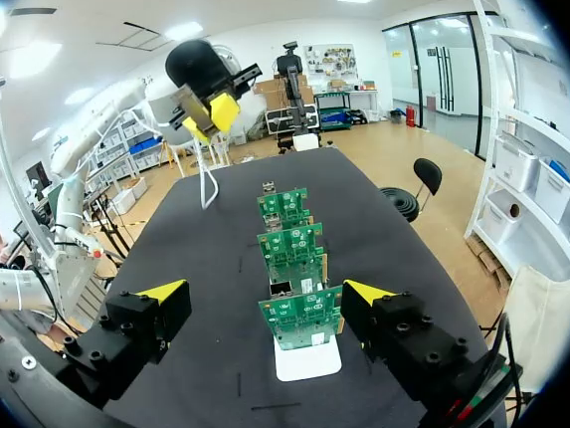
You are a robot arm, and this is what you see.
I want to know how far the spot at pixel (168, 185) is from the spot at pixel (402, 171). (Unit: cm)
around 321.8 centimeters

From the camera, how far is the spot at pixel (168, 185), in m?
around 2.889 meters

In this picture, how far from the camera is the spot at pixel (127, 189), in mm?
around 2658 millimeters

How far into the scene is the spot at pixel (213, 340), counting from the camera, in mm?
around 251 millimeters

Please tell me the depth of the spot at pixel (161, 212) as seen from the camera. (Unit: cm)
around 60.0 centimeters

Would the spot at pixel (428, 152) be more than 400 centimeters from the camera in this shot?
no

